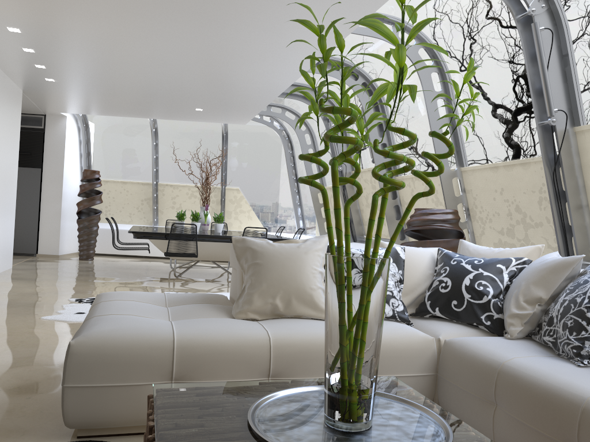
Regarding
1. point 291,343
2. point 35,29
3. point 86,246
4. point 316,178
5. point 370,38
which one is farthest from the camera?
point 86,246

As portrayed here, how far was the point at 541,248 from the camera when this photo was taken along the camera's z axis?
3.26 metres

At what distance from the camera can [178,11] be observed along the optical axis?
470cm

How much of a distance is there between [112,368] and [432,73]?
489 centimetres

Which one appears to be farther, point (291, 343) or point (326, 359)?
point (291, 343)

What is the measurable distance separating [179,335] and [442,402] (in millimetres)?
1407

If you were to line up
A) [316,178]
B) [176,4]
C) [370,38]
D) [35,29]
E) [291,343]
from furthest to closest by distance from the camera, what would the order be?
[370,38], [35,29], [176,4], [291,343], [316,178]

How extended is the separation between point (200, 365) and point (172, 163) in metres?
9.74

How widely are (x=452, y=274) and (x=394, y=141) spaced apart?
13.9 feet

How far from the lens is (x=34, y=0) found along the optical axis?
464 cm

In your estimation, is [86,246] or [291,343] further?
[86,246]

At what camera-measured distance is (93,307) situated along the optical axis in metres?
3.06

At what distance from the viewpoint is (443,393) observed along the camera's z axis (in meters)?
2.66

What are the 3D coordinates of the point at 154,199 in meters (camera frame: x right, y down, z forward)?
(-3.20, -0.49, 11.66)

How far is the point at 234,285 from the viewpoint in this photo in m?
3.57

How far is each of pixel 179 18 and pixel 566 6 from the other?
11.0ft

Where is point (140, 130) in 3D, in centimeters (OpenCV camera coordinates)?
(-344, -202, 1136)

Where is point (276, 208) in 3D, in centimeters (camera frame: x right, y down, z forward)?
(-43, -30, 1197)

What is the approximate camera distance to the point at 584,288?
2.37m

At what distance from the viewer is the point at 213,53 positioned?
5852 mm

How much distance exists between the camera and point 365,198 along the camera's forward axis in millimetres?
8272

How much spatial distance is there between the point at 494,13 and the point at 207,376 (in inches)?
160
